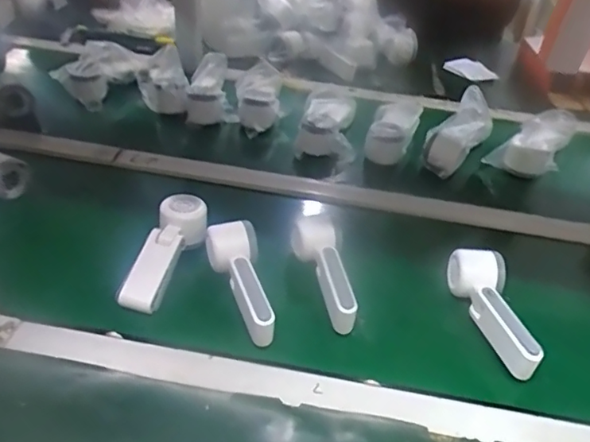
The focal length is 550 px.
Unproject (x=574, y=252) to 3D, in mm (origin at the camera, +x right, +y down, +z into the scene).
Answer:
(475, 53, 937)

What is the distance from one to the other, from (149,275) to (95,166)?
223 mm

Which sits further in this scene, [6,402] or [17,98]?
[17,98]

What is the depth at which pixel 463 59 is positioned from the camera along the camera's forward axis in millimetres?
1162

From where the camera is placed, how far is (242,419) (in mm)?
497

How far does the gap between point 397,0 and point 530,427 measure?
0.834 metres

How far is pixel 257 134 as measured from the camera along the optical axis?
88.2 cm

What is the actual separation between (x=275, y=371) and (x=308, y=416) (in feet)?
0.186

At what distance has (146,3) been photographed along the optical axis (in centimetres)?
95.0

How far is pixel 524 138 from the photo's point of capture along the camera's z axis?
0.842 metres

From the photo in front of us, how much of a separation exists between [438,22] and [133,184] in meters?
0.697

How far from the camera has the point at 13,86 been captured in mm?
695

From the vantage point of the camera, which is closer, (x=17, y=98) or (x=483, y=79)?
(x=17, y=98)

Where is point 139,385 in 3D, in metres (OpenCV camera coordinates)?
(-0.147, 0.155, 0.521)

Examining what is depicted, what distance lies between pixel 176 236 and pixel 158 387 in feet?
0.572

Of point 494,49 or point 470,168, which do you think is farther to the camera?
point 494,49

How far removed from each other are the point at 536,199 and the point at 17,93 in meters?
0.780

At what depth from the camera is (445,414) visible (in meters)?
0.537

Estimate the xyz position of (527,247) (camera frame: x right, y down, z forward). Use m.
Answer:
(0.394, 0.045, 0.934)

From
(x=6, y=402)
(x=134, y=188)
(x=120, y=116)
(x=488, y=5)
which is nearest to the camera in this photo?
(x=6, y=402)

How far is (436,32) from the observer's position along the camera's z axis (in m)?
1.106

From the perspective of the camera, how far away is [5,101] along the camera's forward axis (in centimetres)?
71.3

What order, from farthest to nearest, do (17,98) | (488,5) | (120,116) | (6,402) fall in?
(488,5) → (120,116) → (17,98) → (6,402)
